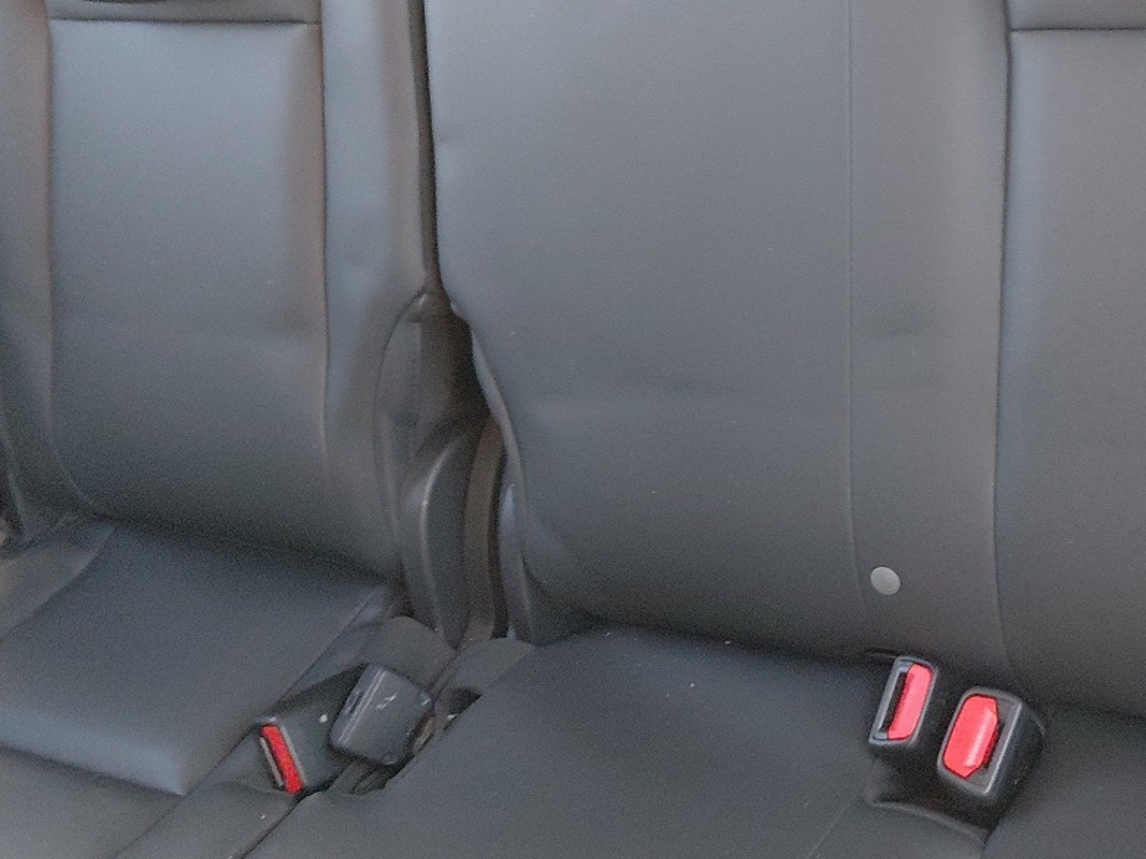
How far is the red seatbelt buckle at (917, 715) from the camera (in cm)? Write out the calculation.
Edges: (929, 661), (895, 760)
Actual size ~ 5.4 cm
Apparent size = sqrt((929 - 895)**2 + (760 - 661)**2) = 105 px
Focal length ~ 1700 px
Distance from the camera = focal length * actual size / apparent size = 1700 * 5.4 / 105 = 87.4 cm
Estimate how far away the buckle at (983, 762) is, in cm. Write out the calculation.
Edges: (1017, 697), (961, 807)
Actual size ~ 6.2 cm
Apparent size = sqrt((1017 - 961)**2 + (807 - 697)**2) = 123 px
Distance from the camera = focal length * actual size / apparent size = 1700 * 6.2 / 123 = 85.7 cm
